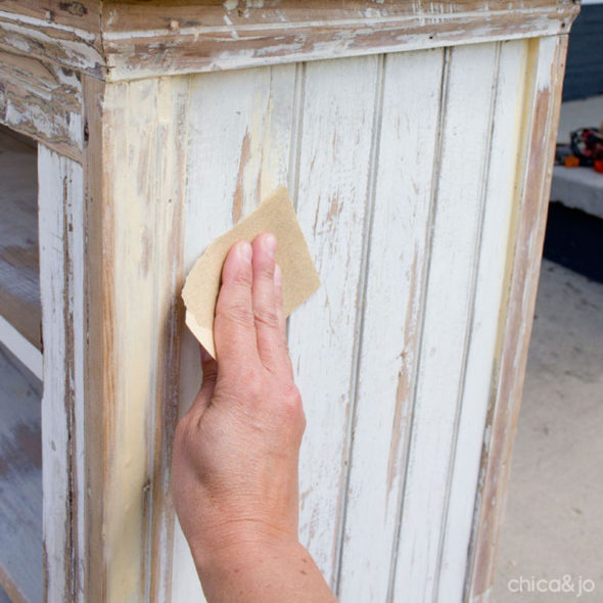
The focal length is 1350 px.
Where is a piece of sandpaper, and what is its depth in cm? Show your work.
Pixel: (247, 231)
Opposite edges: (186, 317), (298, 227)
Size in pixels = √((298 - 186)² + (317 - 227)²) = 144 px
Real size ≈ 7.8 cm
Distance = focal length · real size / size in pixels = 1350 · 7.8 / 144 = 73.1 cm
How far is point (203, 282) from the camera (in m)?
0.71
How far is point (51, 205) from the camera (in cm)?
69.7
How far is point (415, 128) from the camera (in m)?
0.80
